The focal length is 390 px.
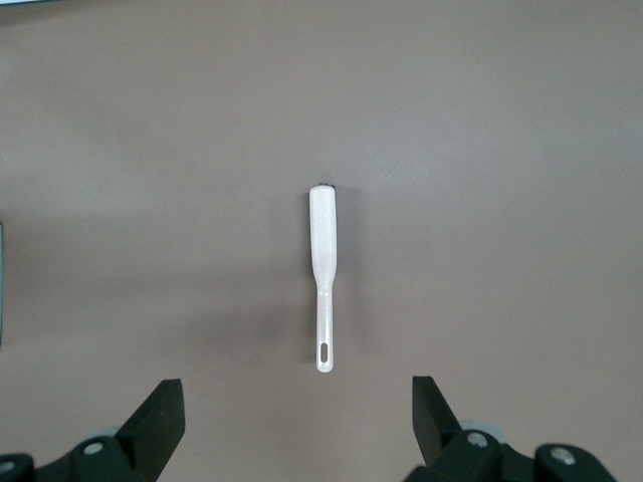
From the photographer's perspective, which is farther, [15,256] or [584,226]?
[15,256]

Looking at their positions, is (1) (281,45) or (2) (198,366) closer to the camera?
(1) (281,45)

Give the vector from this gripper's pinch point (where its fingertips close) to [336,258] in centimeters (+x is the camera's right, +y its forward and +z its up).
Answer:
(3.0, 44.9, 3.5)

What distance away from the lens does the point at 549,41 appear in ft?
1.925

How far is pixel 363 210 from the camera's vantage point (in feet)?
2.061

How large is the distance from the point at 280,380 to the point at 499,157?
0.513 meters

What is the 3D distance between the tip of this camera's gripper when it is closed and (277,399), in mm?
550

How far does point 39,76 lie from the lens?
626 millimetres

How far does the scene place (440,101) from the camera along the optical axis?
1.978ft

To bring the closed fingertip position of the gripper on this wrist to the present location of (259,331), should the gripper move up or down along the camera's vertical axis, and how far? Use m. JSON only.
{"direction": "down", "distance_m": 0.091}

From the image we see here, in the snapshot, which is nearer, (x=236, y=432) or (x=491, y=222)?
(x=491, y=222)

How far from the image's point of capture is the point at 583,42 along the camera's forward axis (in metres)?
0.585

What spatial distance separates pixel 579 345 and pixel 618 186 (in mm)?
264

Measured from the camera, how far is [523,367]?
2.109 ft

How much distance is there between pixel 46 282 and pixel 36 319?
7.0 centimetres

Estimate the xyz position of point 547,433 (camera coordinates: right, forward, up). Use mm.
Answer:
(378, 653, -324)

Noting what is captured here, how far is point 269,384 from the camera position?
665 mm

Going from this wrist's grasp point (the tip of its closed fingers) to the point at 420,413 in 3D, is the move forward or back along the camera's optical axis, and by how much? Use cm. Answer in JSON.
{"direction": "back", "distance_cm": 2.8}

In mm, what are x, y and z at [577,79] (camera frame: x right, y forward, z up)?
(389, 591, 250)

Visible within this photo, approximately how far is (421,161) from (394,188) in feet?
0.196

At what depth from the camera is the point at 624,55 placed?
0.585m

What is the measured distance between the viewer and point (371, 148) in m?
0.616

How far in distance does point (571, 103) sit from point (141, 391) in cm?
85.2

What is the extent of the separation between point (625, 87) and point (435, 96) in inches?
11.34

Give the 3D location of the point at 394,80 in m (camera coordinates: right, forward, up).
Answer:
(0.109, 0.602, 0.252)
